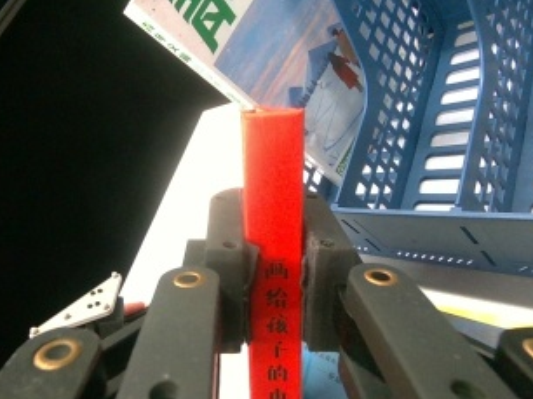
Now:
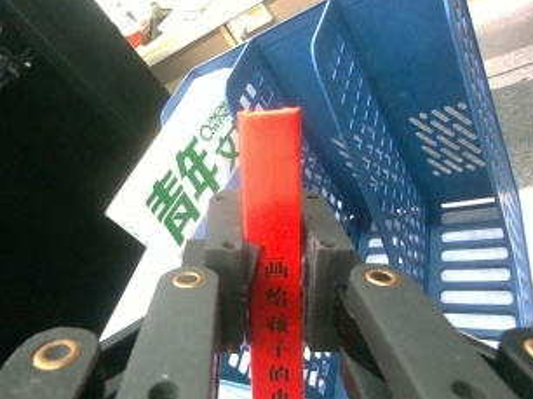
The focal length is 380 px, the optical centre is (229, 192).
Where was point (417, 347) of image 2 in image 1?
on the gripper
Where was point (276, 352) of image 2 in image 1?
moved
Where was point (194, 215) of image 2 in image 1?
[228, 18]
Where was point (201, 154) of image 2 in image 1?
out of view
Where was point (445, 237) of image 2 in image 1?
out of view
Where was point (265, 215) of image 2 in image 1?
moved
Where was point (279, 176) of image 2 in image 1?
moved
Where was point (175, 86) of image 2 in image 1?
out of view
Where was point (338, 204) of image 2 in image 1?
[413, 12]
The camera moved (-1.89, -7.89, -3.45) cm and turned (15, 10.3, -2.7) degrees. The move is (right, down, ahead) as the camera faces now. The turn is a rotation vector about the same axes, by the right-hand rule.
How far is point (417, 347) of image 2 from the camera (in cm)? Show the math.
Same point in image 1: it moves with the camera, so can't triangulate
Depth by eye ≈ 5.5 cm
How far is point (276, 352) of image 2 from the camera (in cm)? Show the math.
Same point in image 1: it moved, so can't triangulate
Depth by eye ≈ 9.2 cm
